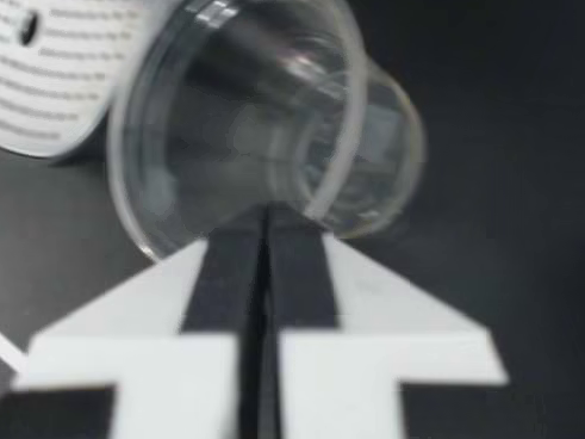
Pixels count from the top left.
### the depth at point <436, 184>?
Approx. 9.6 inches.

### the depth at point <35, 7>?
Approx. 13.8 inches.

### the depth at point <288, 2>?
Approx. 8.8 inches.

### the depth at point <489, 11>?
Approx. 9.5 inches.

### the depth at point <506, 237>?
Approx. 8.9 inches.

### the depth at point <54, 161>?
Approx. 13.1 inches.

